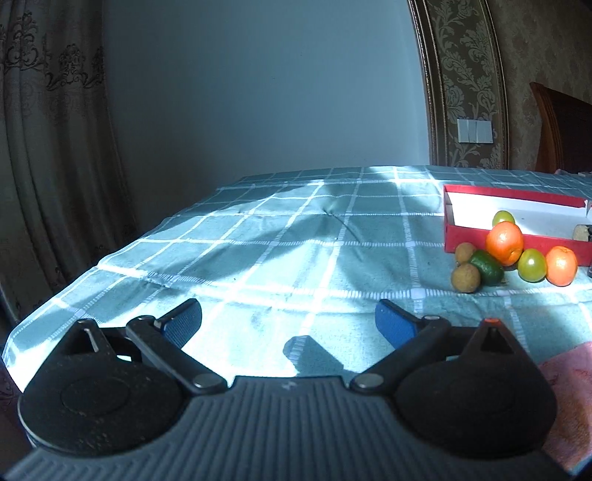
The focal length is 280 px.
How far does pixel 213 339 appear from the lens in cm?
21.2

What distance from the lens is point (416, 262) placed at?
27.6cm

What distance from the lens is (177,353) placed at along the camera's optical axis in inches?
2.86

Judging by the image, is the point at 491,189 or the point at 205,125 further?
the point at 205,125

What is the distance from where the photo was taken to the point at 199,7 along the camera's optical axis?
75.4 centimetres

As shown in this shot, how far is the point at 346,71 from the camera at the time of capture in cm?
83.7

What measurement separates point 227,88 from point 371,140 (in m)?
0.557

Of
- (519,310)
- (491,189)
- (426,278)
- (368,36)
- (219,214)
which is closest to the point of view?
(519,310)

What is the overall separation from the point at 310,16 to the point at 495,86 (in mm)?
762

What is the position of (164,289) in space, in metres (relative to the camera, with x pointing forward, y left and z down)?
(0.294, 0.145, 0.065)

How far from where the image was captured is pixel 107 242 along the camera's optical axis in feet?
3.067

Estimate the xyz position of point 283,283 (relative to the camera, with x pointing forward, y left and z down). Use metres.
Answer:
(0.279, 0.005, 0.051)

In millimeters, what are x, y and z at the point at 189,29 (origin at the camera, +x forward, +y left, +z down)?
(792, 379, -782)

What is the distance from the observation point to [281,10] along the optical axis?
760 mm

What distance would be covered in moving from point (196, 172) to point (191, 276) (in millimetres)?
794

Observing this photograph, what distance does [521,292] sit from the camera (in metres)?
0.188

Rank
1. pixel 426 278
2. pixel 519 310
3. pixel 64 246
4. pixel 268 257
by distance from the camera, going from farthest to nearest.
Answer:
pixel 64 246
pixel 268 257
pixel 426 278
pixel 519 310

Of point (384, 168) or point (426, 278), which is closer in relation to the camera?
point (426, 278)

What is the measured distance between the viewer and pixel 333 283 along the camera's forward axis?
10.47 inches

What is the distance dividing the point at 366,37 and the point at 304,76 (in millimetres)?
277

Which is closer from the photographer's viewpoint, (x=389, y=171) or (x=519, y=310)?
(x=519, y=310)

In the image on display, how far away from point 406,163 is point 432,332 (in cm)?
98.1

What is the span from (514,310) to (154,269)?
16.30 inches
